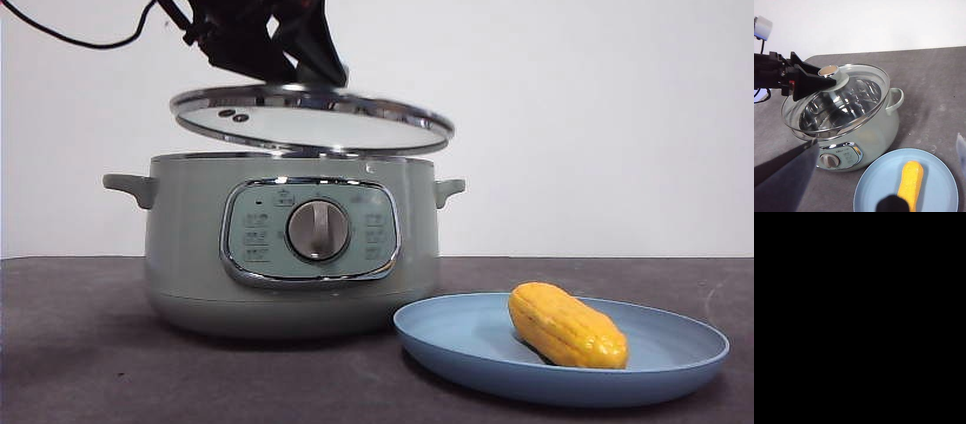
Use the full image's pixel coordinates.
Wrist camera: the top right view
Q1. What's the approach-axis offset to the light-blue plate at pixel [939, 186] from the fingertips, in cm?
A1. The remaining forward travel before the fingers are even with the light-blue plate at pixel [939, 186] is 19.3 cm.

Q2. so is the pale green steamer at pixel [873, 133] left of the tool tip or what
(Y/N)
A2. Y

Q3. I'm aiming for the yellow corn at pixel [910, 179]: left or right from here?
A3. To reach the yellow corn at pixel [910, 179], the hand has to go right.

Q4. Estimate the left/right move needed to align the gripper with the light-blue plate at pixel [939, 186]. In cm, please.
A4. Centering the tool tip on the light-blue plate at pixel [939, 186] calls for a sideways translation of 9.8 cm to the right.

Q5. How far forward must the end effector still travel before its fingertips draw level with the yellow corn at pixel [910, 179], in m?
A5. The along-axis distance from the fingertips to the yellow corn at pixel [910, 179] works out to 0.189 m.

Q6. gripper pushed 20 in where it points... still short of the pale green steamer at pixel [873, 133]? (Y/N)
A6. N

